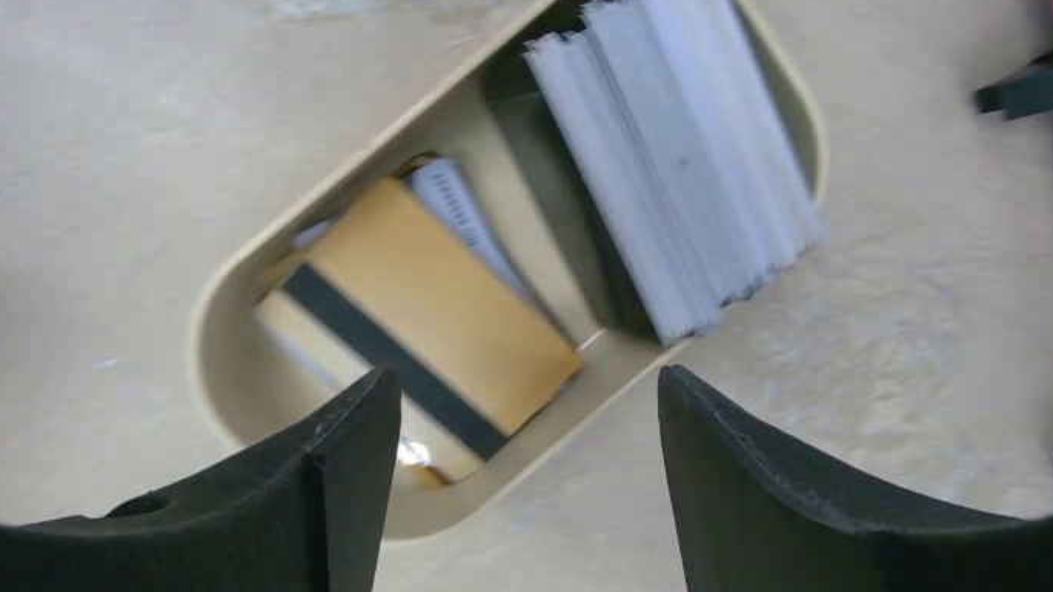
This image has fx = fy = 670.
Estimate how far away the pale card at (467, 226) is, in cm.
21.4
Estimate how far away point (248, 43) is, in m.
0.205
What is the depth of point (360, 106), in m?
0.213
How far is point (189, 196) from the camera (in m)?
0.211
